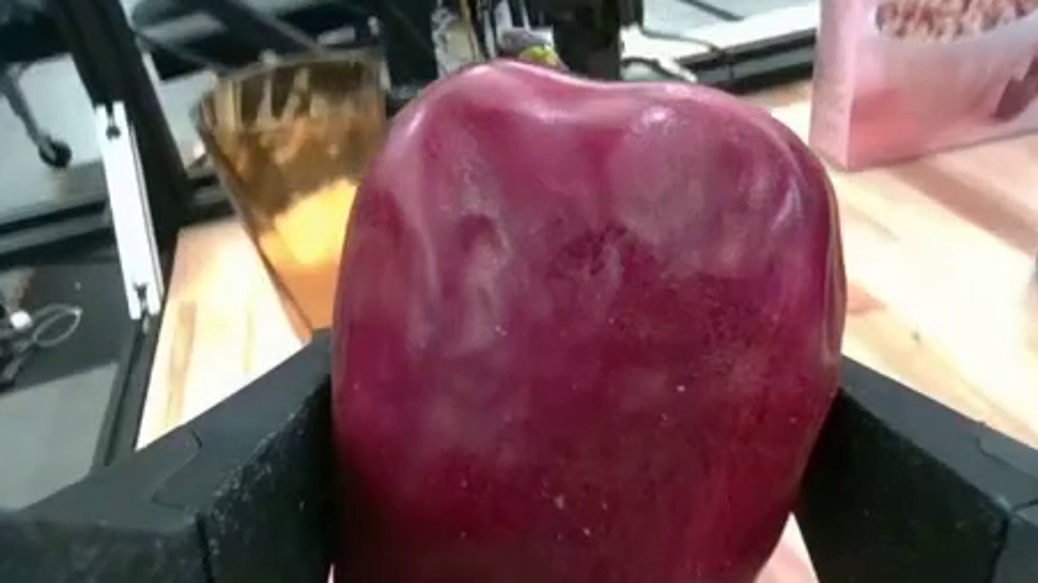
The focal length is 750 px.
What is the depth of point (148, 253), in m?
0.551
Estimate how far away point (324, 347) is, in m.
0.099
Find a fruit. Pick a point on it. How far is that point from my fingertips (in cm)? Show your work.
Where the fingertips would meet: pixel (551, 367), depth ≈ 10.9 cm
Fruit: pixel (593, 294), depth ≈ 7.5 cm
Forward = object depth - fingertip depth = 7.5 - 10.9 = -3.4 cm
Right of the fingertips ≈ 0.1 cm
Down from the fingertips ≈ -1.3 cm
Straight-line distance = √(forward² + right² + down²) = √((-3.4)² + 0.1² + (-1.3)²) = 3.6 cm
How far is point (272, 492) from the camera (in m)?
0.076
